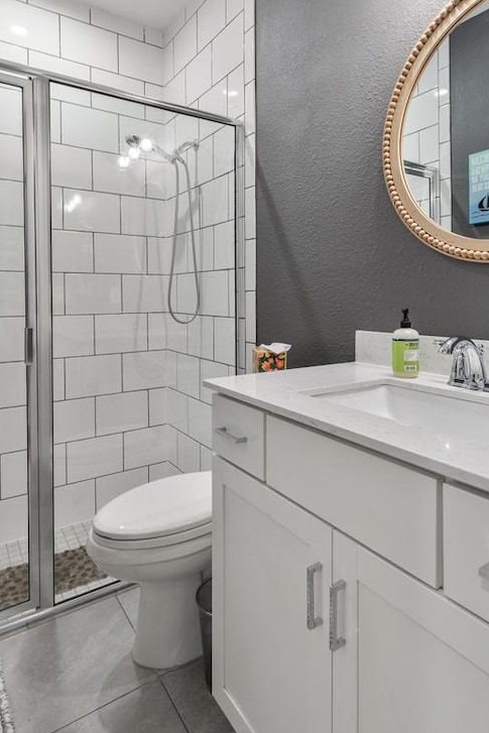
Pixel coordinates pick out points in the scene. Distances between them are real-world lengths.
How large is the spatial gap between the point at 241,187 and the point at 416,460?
1.65 m

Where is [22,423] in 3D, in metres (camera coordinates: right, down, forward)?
(-0.79, 0.20, 1.82)

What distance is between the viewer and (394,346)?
1.23 metres

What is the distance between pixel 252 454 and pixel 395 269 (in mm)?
679

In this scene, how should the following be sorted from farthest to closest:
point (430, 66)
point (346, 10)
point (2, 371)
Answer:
point (2, 371), point (346, 10), point (430, 66)

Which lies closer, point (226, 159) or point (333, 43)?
point (333, 43)

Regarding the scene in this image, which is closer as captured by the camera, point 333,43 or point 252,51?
point 333,43

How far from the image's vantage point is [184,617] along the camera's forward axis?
159 cm

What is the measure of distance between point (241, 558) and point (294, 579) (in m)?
0.21

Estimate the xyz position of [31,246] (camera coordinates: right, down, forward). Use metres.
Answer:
(-0.75, -0.43, 1.74)

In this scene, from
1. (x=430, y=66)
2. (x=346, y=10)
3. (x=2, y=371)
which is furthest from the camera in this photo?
(x=2, y=371)

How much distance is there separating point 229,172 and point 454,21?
1080mm

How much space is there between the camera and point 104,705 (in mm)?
1440

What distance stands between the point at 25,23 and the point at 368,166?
1.91m

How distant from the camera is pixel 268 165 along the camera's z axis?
1.84 m

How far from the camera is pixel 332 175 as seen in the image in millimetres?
1531

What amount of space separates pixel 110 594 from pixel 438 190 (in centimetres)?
184

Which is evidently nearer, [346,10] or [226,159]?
[346,10]

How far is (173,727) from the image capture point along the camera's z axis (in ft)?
4.47

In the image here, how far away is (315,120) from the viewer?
62.2 inches

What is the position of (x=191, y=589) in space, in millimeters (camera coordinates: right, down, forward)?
(-161, 684, 1577)

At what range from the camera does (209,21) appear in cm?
215

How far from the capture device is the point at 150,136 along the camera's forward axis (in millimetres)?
1881
